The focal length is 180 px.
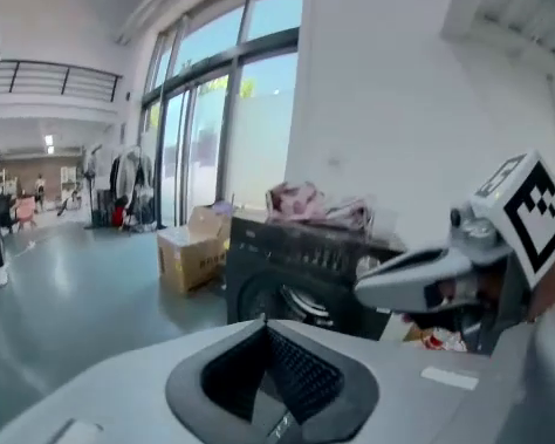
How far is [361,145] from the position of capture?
1.129 m

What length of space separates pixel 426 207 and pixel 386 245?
899 millimetres

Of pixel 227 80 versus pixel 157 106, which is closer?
pixel 227 80

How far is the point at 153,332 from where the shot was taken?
87.1cm

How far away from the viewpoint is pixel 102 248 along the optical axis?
5.902ft

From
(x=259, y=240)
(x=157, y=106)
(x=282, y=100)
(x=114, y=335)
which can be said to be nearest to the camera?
(x=259, y=240)

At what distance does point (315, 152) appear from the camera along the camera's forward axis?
4.208 ft

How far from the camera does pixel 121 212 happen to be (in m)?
2.702

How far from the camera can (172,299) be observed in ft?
4.047

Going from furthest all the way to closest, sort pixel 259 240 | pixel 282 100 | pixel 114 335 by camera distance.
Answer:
pixel 282 100
pixel 114 335
pixel 259 240

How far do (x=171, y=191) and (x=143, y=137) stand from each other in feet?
5.509

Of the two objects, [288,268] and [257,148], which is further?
[257,148]

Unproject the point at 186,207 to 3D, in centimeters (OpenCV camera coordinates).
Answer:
(-141.1, -23.5, 254.9)

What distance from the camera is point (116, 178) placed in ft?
7.996

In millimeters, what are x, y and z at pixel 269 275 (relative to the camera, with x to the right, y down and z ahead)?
(-25, 185, 586)

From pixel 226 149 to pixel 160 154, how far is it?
1625 millimetres

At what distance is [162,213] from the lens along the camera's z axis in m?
2.924

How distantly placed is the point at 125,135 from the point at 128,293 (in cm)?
352.7

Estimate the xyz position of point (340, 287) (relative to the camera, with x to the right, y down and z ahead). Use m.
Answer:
(0.182, 0.186, 0.474)

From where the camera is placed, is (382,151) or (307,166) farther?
(307,166)

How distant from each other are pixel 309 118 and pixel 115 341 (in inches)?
80.87

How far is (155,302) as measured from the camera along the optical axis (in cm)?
113.9

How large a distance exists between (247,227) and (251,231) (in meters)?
0.020
